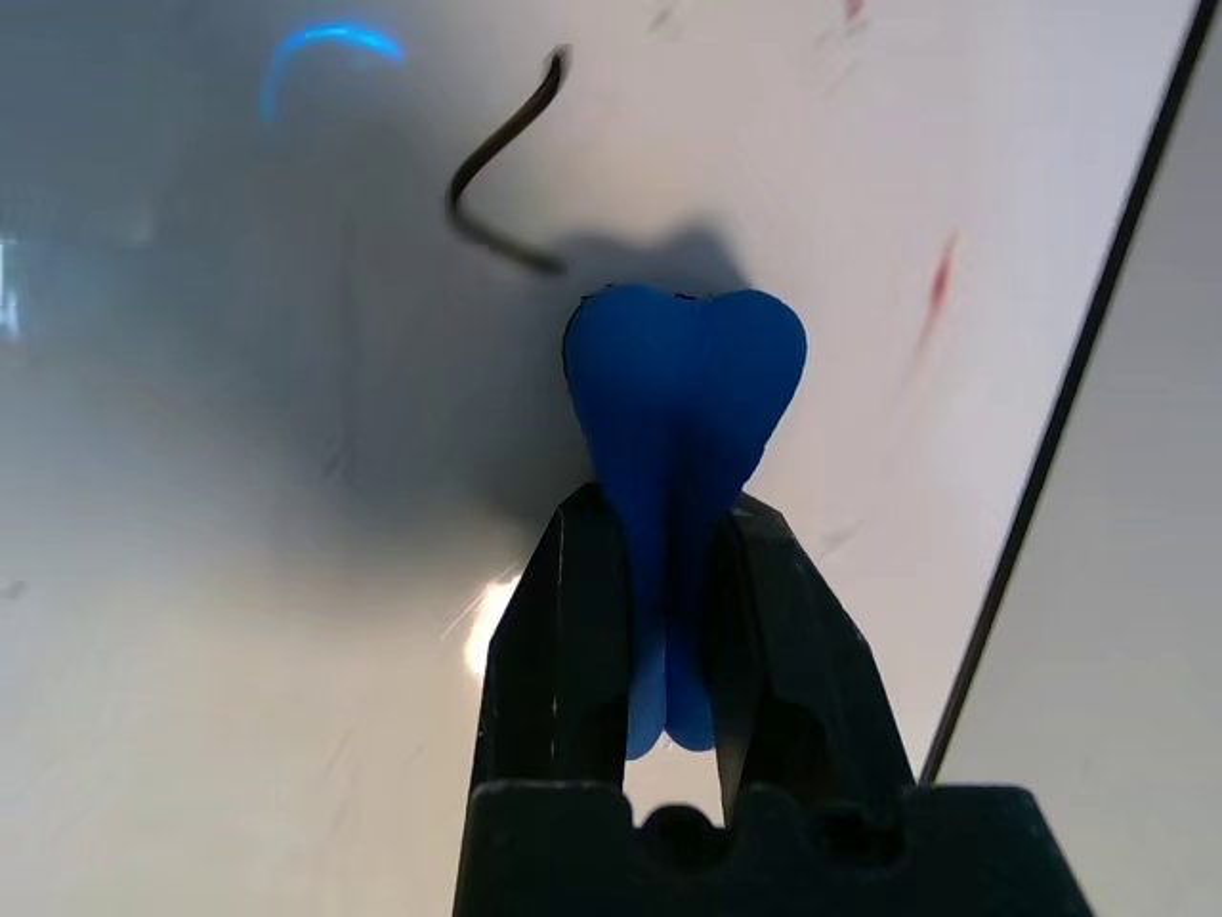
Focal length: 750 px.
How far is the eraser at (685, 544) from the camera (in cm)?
11.5
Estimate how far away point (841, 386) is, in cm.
14.0
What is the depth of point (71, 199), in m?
0.097
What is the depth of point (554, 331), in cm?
12.1
